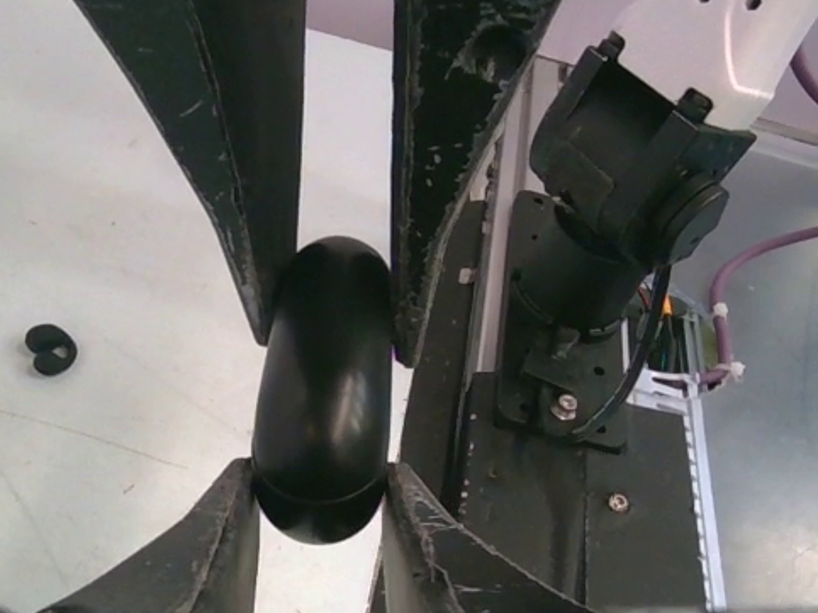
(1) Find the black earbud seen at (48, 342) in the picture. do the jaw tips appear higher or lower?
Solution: lower
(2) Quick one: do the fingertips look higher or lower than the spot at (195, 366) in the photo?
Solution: lower
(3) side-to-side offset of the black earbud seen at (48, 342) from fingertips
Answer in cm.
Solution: left: 14
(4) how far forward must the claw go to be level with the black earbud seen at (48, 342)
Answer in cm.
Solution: 16
